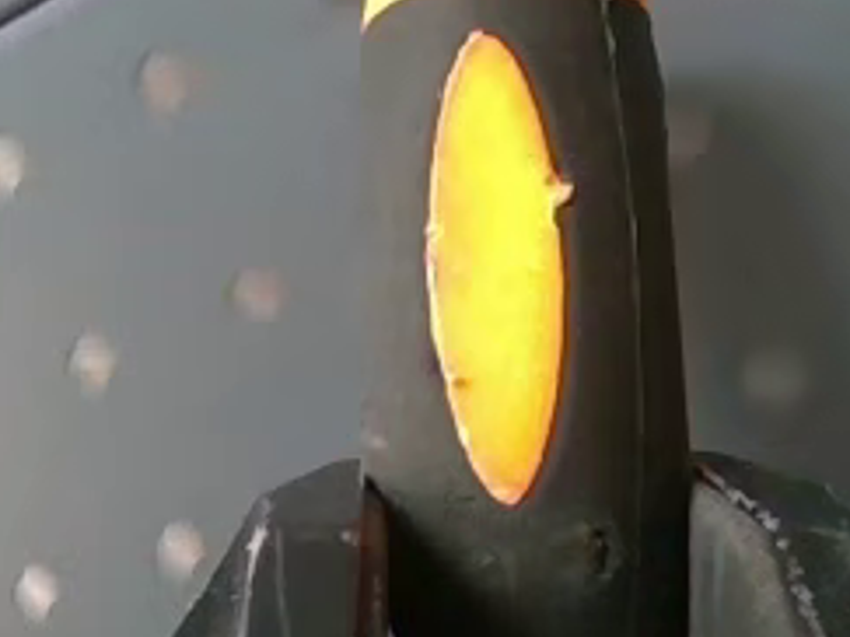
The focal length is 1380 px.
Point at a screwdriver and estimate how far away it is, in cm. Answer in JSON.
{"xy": [512, 418], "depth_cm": 8.8}
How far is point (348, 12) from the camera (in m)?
0.13
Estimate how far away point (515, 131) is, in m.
0.09
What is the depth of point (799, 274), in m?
0.12
